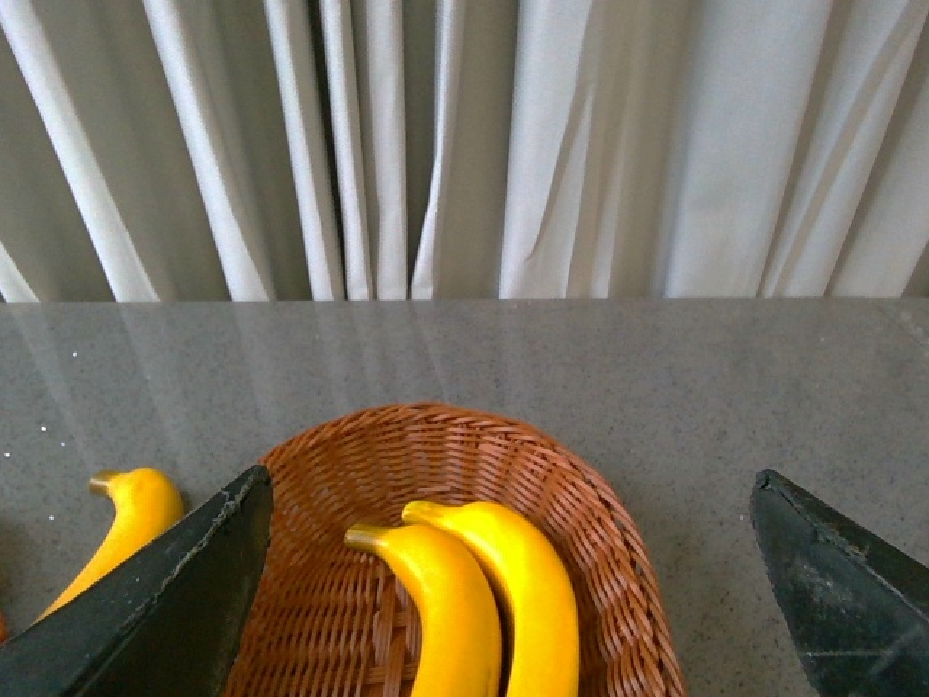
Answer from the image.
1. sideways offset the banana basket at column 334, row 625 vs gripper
8.0 centimeters to the left
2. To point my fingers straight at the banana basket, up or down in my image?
Down
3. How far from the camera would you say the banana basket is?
Approximately 31.8 centimeters
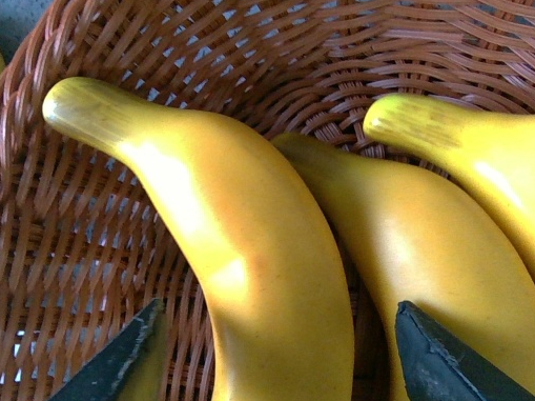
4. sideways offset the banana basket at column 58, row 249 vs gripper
6.9 centimeters to the left
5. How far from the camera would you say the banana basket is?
Approximately 13.5 centimeters
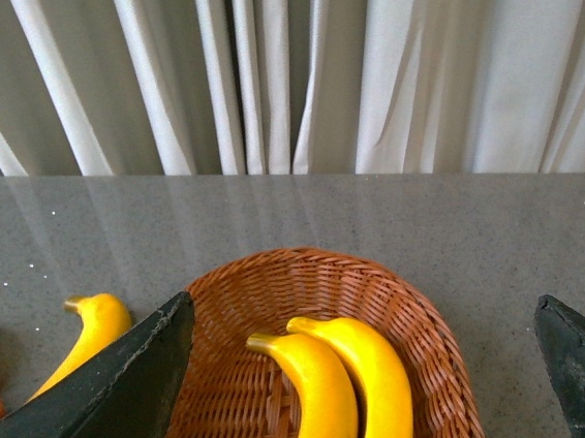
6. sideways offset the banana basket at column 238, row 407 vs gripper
8.0 centimeters to the left
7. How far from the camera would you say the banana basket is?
Approximately 31.8 centimeters
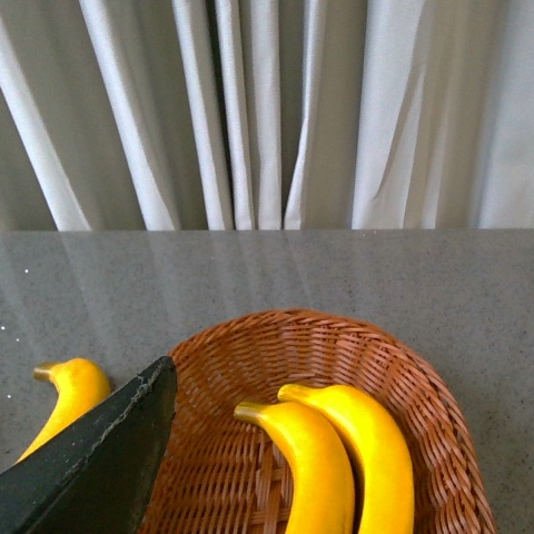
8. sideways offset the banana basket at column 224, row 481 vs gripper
8.0 centimeters to the left
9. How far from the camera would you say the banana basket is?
Approximately 31.7 centimeters
